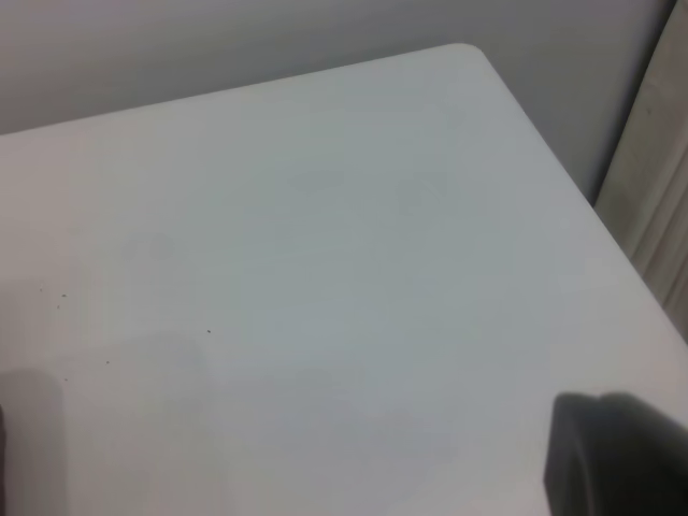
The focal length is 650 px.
Q1. Please report the distance between the lens and point (573, 486). (in cm) Answer in JSON.
A1. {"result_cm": 10.9}

Q2. Is it point (667, 490) or point (559, 455) that's farther from the camera? Answer in JSON.
A2. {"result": "point (559, 455)"}

Q3. Find the depth of point (590, 462). (in cm) Answer in JSON.
A3. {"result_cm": 9.9}

Q4. camera distance: point (545, 423) less than point (668, 460)? Answer in JSON.
A4. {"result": false}

